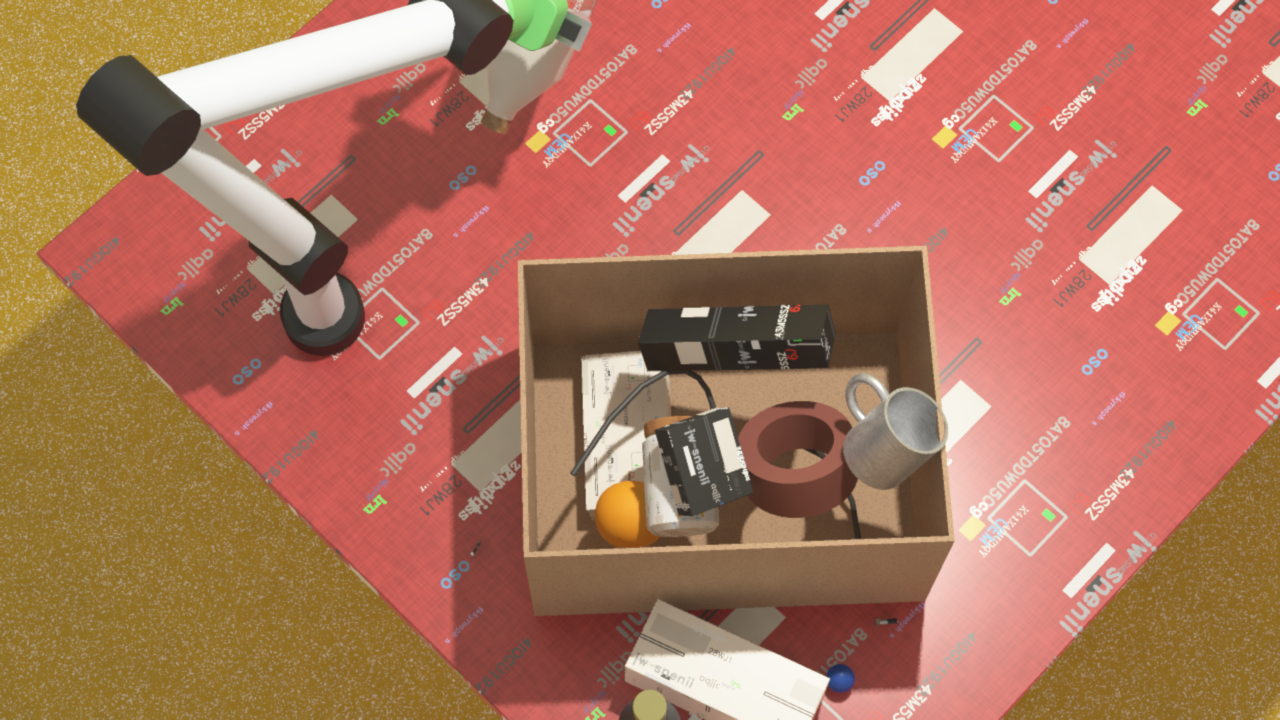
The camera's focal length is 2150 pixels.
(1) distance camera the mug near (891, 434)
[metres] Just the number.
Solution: 2.00
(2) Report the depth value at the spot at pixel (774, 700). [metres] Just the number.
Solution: 2.09
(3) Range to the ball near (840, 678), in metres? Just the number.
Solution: 2.14
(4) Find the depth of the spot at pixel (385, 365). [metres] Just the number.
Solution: 2.29
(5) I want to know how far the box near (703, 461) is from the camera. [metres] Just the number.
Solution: 2.04
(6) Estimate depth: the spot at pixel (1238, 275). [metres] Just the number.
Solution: 2.33
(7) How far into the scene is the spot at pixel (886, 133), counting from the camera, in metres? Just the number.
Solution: 2.39
